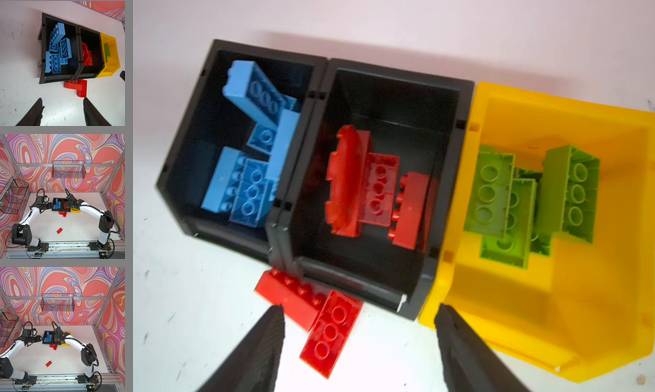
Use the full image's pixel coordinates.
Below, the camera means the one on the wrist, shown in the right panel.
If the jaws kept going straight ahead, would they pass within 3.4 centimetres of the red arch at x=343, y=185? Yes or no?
yes
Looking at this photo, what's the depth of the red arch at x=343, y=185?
20.6 centimetres
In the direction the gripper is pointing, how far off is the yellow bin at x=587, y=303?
5.9 centimetres
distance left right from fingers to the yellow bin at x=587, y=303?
16.1 centimetres right
